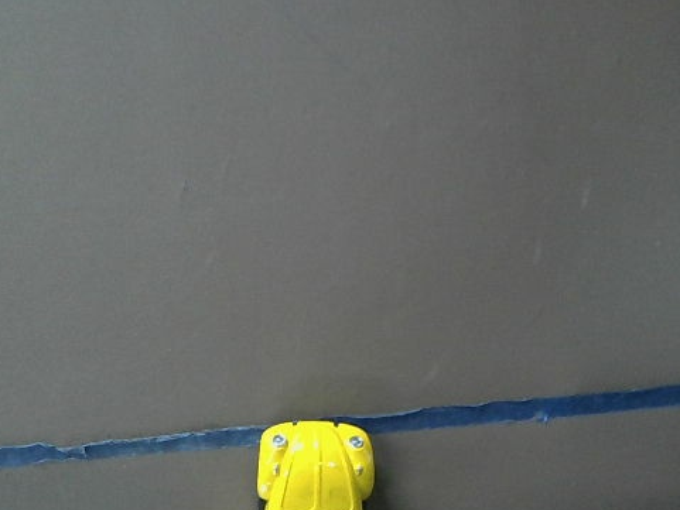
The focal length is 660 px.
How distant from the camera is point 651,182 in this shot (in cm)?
29.4

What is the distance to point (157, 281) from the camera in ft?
0.89

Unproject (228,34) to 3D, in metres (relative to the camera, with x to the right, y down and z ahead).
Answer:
(-0.046, -0.091, 0.268)

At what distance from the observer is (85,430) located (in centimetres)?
27.2

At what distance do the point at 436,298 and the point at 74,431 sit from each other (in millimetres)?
163

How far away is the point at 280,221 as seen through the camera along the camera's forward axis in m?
0.28

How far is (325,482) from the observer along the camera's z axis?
0.26 meters

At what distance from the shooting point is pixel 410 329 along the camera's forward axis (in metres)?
0.29

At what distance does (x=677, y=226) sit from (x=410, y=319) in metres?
0.13

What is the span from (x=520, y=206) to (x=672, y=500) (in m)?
0.15

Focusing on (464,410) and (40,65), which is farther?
(464,410)

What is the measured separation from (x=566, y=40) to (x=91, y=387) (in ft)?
0.82

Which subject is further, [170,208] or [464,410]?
[464,410]

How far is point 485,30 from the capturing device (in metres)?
0.28

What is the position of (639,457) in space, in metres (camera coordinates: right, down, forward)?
(0.134, 0.091, 0.302)

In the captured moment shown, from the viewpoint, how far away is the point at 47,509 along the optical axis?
0.27 metres

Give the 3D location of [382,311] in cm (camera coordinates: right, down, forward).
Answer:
(1.8, 2.4, 28.4)

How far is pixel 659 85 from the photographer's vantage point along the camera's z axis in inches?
11.49

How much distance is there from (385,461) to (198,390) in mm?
87

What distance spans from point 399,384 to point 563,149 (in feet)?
0.41
